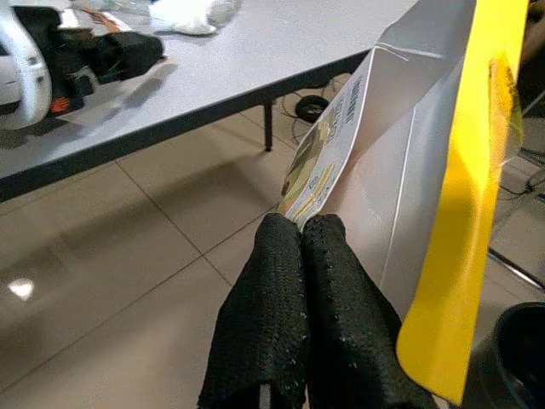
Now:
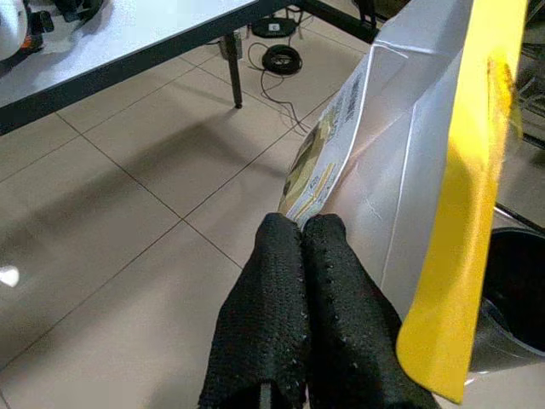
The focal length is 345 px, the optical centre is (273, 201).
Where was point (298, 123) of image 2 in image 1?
hidden
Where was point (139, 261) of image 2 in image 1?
[154, 292]
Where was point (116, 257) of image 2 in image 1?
[132, 286]
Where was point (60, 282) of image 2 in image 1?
[74, 305]
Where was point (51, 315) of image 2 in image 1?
[60, 338]
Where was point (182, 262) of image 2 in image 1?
[197, 298]
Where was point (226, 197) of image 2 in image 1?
[247, 237]
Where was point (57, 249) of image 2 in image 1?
[77, 271]
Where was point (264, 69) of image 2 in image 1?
[296, 117]
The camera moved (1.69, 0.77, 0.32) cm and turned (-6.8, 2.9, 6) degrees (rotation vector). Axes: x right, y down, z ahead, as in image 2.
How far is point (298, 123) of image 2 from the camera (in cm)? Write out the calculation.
Same point in image 1: hidden, so can't triangulate
Estimated depth ≈ 116.6 cm
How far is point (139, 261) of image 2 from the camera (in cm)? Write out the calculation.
Same point in image 1: (154, 292)
Lens distortion: small
Without the rotation = (154, 292) rotated by (6.8, -2.9, -6) degrees = (146, 263)
Shift in x = 146 − 139 = 7 px, too small to triangulate
Estimated depth ≈ 90.5 cm
